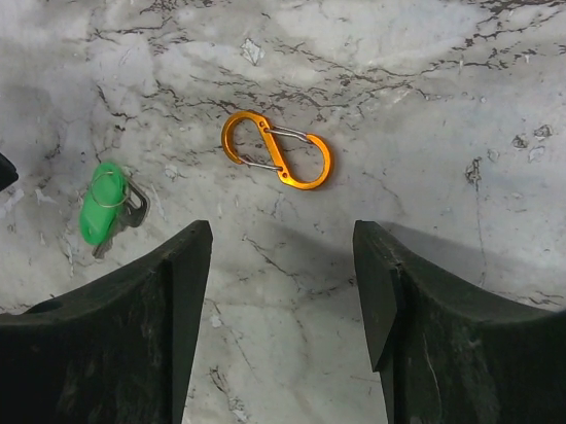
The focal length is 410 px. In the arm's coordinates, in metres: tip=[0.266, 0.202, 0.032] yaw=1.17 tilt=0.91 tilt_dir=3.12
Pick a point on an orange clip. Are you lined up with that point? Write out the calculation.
Orange clip: pixel (268, 130)
Spot straight below the gripper: (302, 221)
Gap right in the picture ≈ -0.012 m
Gap up in the picture ≈ 0.037 m
Picture right, in the arm's axes = (cos(yaw), sin(yaw)) = (cos(1.17), sin(1.17)) = (0.390, 0.921)
Picture up, in the arm's axes = (-sin(yaw), cos(yaw)) = (-0.921, 0.390)
Move = gap right * picture right + gap up * picture up = -0.012 * (0.390, 0.921) + 0.037 * (-0.921, 0.390) = (-0.039, 0.003) m
New position = tip + move = (0.266, 0.202) + (-0.039, 0.003) = (0.227, 0.205) m
Length of the move = sqrt((-0.039)^2 + 0.003^2) = 0.039 m
Lined up (within 0.02 m)? 0.039 >= 0.02, so no
